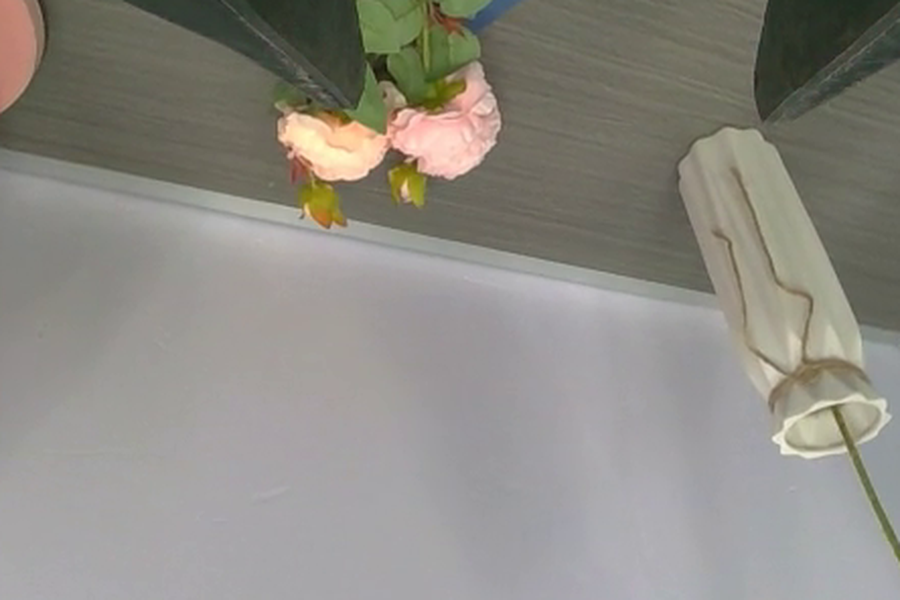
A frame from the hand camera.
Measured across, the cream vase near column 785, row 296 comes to 7.6 centimeters.
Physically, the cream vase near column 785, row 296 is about 24.3 centimeters in length.
